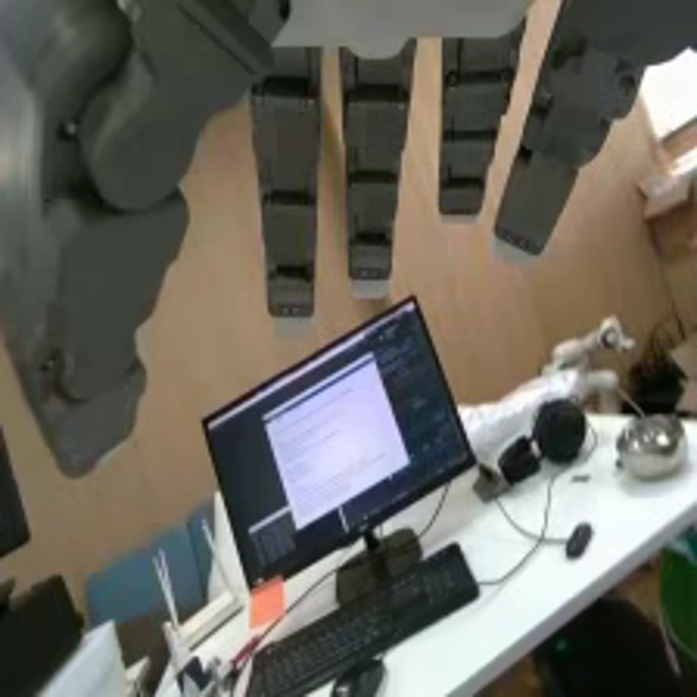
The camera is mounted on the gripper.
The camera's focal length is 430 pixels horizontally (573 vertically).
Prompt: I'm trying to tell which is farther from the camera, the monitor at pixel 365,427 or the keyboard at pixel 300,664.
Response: the monitor

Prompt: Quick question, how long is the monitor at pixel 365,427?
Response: about 53.3 centimeters

